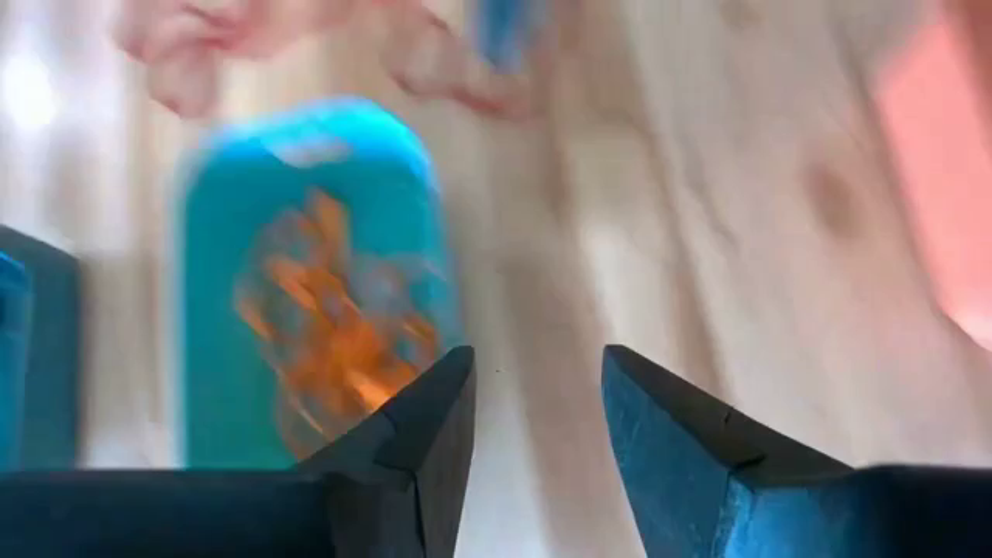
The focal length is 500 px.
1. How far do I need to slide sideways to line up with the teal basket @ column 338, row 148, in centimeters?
left 8.0 centimeters
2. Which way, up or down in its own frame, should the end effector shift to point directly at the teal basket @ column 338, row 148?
up
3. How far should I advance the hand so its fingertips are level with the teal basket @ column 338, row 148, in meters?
about 0.126 meters
